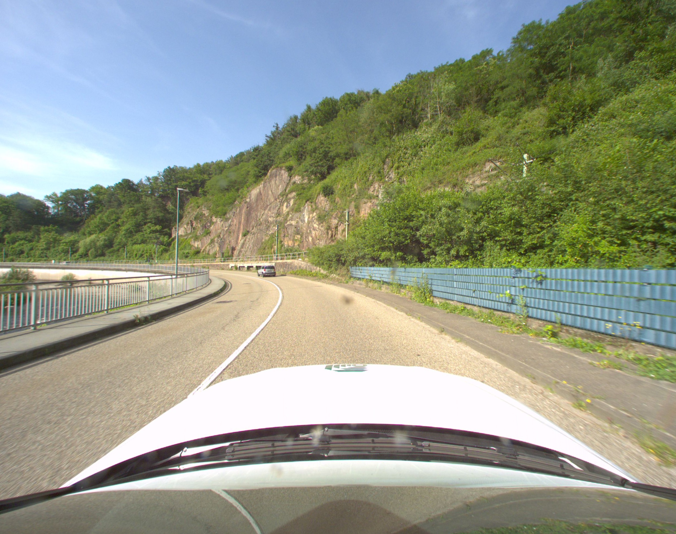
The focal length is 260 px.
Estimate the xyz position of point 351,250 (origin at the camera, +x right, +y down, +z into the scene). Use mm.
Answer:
(1095, -1314, 20841)

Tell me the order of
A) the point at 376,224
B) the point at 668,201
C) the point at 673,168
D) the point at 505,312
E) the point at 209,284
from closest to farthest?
the point at 505,312
the point at 668,201
the point at 673,168
the point at 376,224
the point at 209,284

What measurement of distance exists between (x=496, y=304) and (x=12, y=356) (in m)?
10.1

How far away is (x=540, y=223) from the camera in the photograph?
1045cm

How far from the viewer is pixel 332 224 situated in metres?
44.7

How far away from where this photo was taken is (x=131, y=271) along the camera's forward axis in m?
71.0

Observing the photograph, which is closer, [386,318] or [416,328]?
[416,328]

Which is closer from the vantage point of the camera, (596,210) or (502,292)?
(502,292)

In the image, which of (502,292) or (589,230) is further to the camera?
(589,230)

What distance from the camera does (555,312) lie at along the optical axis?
189 inches

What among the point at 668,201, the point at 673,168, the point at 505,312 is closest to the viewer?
the point at 505,312

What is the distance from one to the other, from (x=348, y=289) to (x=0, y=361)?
14090mm

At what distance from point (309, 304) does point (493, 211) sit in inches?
381

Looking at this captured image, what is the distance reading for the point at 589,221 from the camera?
27.4 ft

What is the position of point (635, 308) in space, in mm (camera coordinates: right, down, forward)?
(4216, 575, 3602)

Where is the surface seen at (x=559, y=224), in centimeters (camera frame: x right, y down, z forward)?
(894, -170, 1032)

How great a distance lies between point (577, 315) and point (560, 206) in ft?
27.6

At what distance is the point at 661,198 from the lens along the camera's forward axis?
696 centimetres

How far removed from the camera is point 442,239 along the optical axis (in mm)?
14085

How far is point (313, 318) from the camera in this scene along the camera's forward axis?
7.96 metres

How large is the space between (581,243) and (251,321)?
10839mm

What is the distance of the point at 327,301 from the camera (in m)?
11.7

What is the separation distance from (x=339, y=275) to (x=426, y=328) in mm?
19379
